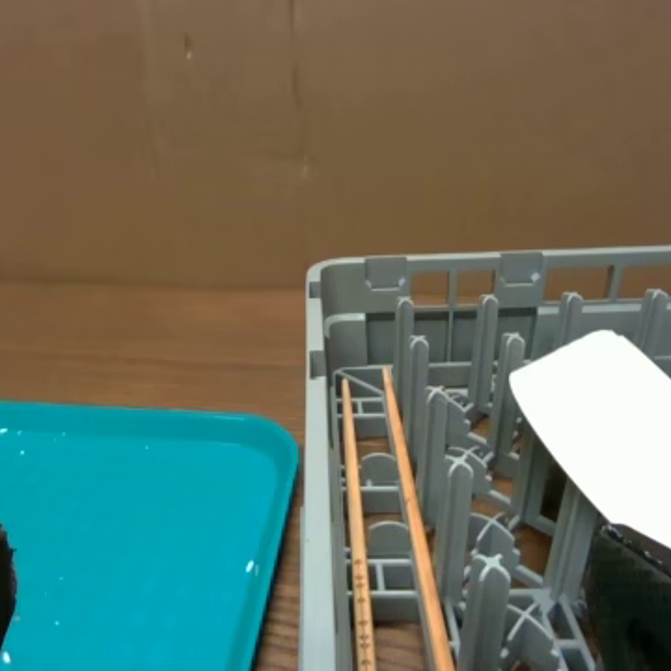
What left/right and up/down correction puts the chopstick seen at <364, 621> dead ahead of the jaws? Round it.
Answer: Right by 3 centimeters; down by 14 centimeters
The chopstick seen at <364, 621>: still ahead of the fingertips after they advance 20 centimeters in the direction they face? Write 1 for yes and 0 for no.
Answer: 0
